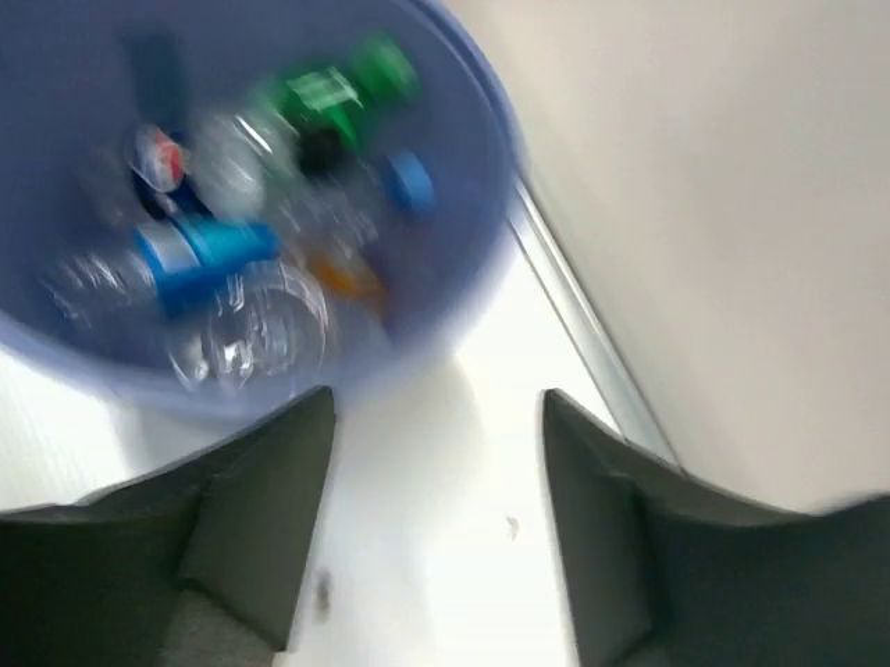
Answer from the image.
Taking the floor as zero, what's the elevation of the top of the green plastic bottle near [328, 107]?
23.4 cm
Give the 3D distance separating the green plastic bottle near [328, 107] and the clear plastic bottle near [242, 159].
6.0 cm
